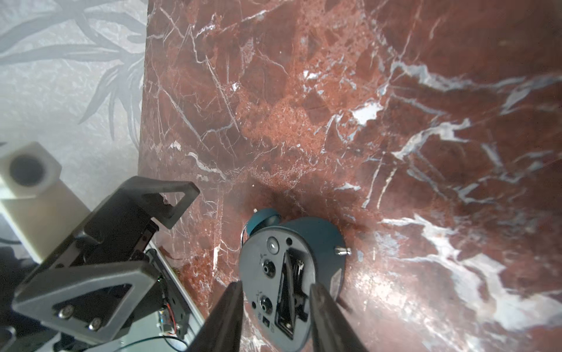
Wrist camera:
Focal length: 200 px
the point at 213,187 camera distance: 29.8 centimetres
depth to the point at 181,329: 36.0 centimetres
range the point at 213,187 to the point at 421,144: 25.5 centimetres
the point at 70,333 depth from viewpoint: 13.8 centimetres
range delta the point at 361,241 minus the point at 416,273: 2.3 centimetres
